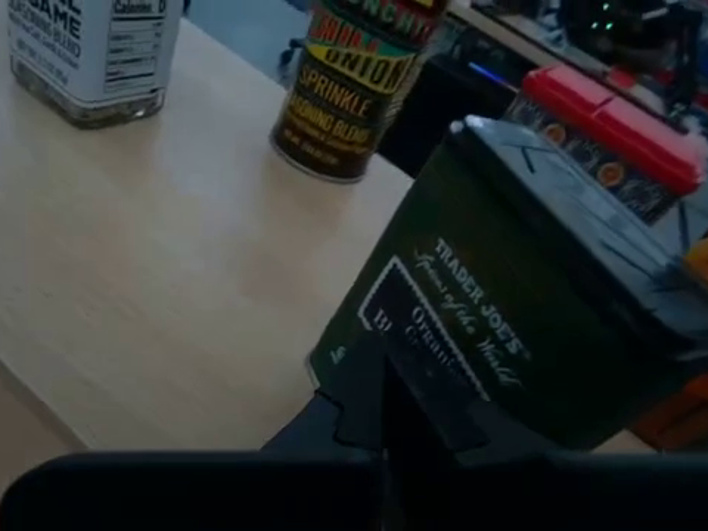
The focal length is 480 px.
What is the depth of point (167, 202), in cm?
16.3
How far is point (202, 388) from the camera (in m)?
0.120
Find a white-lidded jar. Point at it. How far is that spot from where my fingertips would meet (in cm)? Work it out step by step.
Where the fingertips would meet: at (382, 348), depth ~ 10.9 cm
White-lidded jar: at (90, 44), depth ~ 15.2 cm
Ahead = object depth - fingertip depth = 15.2 - 10.9 = 4.3 cm
Right of the fingertips ~ -8.9 cm
Down from the fingertips ~ -9.0 cm
Total distance = sqrt(ahead**2 + right**2 + down**2) = sqrt(4.3**2 + (-8.9)**2 + (-9.0)**2) = 13.4 cm
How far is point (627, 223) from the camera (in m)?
0.086
